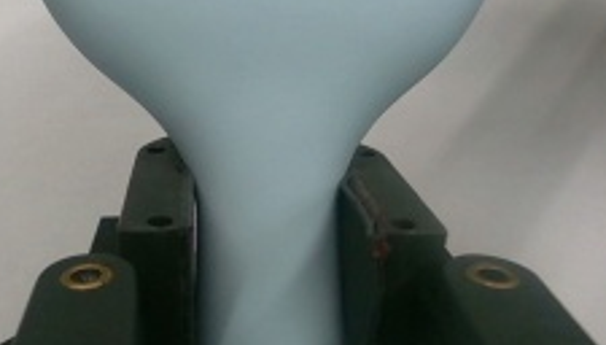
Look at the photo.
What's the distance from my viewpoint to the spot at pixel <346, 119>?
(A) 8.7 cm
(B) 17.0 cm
A
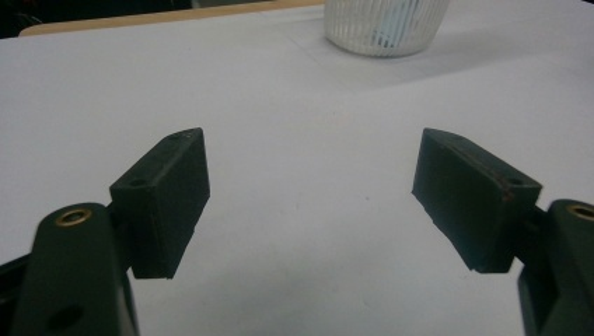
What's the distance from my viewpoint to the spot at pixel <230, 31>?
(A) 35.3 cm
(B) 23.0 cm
A
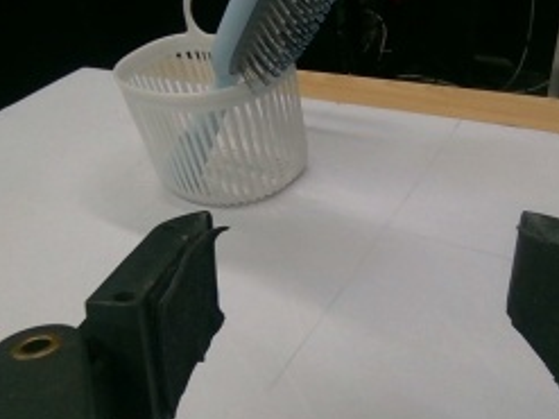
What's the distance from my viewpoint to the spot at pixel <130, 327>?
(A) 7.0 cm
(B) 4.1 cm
A
